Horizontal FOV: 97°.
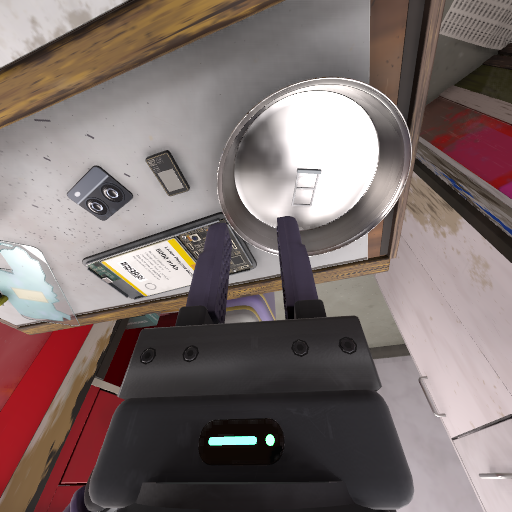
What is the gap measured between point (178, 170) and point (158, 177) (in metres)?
0.016

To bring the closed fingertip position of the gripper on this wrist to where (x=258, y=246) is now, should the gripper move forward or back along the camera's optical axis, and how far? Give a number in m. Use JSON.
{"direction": "forward", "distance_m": 0.042}

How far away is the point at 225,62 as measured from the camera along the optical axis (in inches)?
4.68

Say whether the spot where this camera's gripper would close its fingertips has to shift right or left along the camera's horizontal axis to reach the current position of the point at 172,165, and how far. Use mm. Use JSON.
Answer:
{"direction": "left", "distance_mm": 55}

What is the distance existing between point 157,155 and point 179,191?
0.090 feet

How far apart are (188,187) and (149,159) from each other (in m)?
0.030

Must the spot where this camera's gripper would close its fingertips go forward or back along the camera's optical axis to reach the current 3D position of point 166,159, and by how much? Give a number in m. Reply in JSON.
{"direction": "forward", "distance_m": 0.022}

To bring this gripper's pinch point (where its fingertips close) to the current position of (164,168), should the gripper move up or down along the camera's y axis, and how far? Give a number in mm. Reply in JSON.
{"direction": "up", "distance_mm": 46}

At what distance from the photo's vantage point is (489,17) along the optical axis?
581 millimetres

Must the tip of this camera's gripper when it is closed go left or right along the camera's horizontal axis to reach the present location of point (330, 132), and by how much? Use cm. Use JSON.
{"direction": "right", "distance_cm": 4.6}

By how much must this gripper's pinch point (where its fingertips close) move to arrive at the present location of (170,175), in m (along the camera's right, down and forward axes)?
(-0.058, -0.042, 0.029)

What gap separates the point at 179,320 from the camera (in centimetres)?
8.2

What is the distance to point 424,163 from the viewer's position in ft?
2.021

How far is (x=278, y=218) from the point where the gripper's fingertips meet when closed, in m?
0.017

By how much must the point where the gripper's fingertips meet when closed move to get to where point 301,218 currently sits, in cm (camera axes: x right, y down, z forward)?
(3.7, -1.5, 5.0)

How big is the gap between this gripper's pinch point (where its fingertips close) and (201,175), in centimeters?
6.7

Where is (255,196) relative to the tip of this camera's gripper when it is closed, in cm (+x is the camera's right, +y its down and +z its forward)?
(0.1, -2.9, 3.6)

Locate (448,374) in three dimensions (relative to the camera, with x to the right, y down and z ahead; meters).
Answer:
(0.601, 0.370, 0.710)

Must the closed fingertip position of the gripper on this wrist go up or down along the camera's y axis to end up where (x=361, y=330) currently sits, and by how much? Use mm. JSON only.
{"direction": "down", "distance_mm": 36}

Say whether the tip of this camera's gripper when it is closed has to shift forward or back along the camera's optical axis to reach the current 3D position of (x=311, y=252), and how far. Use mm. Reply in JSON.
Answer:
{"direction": "forward", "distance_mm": 48}
